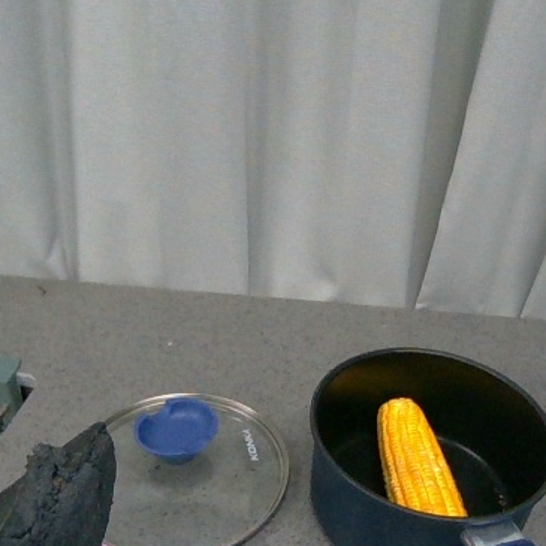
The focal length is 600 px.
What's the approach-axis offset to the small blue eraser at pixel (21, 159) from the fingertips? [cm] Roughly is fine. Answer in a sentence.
I can't find the small blue eraser in this picture.
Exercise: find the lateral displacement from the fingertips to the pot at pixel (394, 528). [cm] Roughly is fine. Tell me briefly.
From here, 5 centimeters right.
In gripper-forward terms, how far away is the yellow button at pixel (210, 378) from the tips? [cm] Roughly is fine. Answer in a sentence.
I'd need a view that shows the yellow button, and this one doesn't.
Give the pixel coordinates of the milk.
This photo doesn't show any milk.
